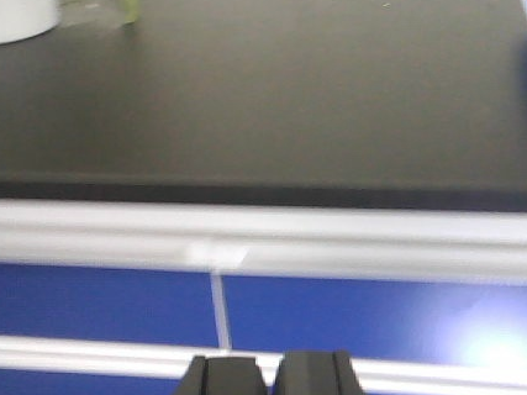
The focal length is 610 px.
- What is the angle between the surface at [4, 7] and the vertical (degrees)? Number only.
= 11
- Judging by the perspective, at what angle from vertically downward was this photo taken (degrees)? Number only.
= 57
